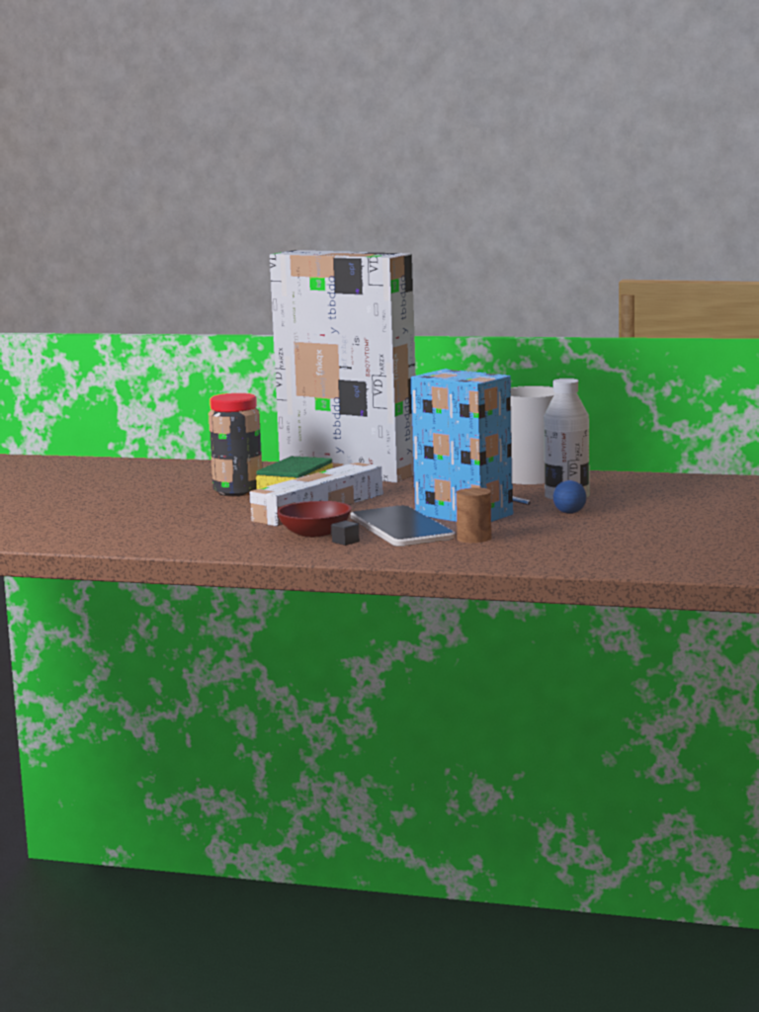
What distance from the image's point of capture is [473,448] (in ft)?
6.970

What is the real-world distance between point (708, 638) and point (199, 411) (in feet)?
2.806

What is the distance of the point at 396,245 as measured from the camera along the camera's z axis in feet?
17.837

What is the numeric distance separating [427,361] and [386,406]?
1.280 feet

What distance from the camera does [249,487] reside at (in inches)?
91.71

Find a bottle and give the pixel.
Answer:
(565,438)

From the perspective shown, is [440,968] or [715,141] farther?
[715,141]

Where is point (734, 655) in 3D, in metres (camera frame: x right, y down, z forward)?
(0.525, 0.221, 2.708)

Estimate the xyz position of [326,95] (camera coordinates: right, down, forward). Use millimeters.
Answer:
(-156, -1215, 5417)

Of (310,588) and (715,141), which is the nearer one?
(310,588)

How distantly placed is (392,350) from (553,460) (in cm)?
26.0

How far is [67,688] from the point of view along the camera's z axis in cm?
304.7

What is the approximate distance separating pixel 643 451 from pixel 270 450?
580 mm

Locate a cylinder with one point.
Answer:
[473, 515]

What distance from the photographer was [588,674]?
278.0 cm

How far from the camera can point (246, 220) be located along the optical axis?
5.619 metres

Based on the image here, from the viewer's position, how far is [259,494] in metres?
2.183

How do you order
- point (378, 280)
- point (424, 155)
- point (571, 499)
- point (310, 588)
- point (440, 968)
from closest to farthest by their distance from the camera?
point (310, 588) → point (571, 499) → point (378, 280) → point (440, 968) → point (424, 155)

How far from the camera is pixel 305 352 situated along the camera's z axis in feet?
7.911
